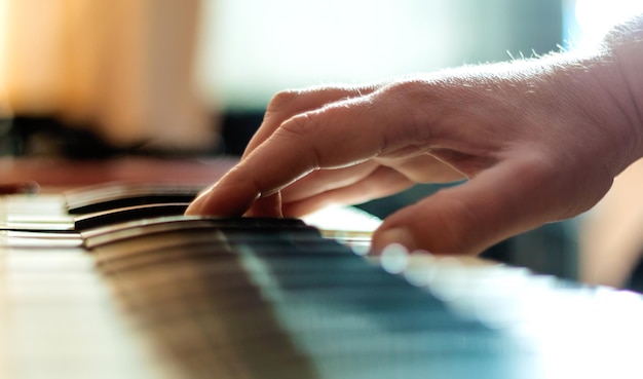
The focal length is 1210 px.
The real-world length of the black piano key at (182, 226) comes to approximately 9.2 cm.
